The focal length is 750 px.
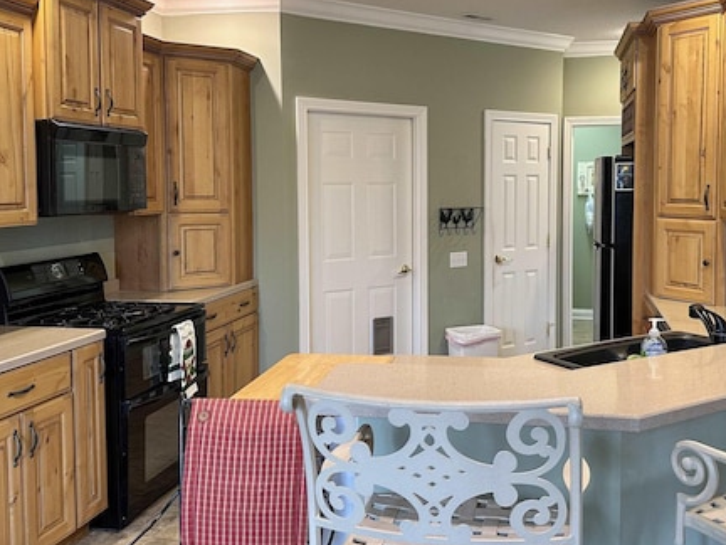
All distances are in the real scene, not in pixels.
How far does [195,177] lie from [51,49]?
129 cm

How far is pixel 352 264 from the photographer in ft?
16.5

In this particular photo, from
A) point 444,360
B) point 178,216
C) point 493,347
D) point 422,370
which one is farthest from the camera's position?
point 493,347

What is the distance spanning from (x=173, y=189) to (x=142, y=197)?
1.40ft

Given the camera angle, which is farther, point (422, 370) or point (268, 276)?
point (268, 276)

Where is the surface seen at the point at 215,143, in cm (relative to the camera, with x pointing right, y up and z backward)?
(-85, 75, -435)

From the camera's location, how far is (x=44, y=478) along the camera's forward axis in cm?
289

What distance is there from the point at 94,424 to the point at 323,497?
6.56 ft

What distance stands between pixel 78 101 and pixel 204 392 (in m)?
1.57

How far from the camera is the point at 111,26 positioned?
350 cm

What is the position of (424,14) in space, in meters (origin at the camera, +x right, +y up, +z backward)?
(0.42, 1.75, -4.95)

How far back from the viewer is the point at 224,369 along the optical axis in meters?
4.25

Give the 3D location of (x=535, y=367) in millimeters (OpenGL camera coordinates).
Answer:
(485, -266, -2087)

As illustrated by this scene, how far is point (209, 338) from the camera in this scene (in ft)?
13.3

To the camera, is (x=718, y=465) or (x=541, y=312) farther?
(x=541, y=312)

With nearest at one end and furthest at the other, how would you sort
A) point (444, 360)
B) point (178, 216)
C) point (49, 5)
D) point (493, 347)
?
point (444, 360) → point (49, 5) → point (178, 216) → point (493, 347)

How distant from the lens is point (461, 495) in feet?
4.25

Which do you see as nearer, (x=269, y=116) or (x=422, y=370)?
(x=422, y=370)

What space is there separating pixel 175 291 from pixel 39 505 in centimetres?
156

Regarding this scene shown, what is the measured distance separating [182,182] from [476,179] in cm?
221

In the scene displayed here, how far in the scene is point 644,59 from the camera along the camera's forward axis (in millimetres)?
3893

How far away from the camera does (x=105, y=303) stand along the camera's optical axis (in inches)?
152

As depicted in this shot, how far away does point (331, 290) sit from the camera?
4955 mm
